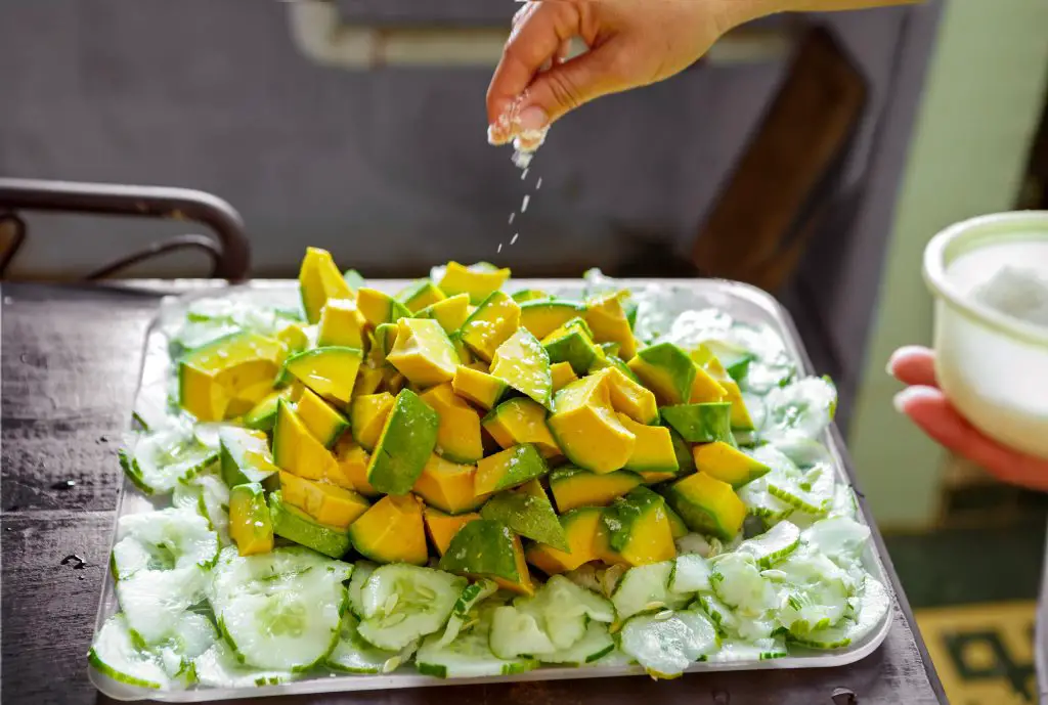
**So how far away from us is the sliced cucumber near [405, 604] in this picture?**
66.2 centimetres.

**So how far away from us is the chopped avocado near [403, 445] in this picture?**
67.2 centimetres.

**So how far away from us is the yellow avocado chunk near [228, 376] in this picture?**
74.6 centimetres.

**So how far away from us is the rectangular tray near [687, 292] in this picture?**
85.9 centimetres.

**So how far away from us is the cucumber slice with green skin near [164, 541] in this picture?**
68.2 centimetres.

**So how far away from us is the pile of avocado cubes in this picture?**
68.6 centimetres.

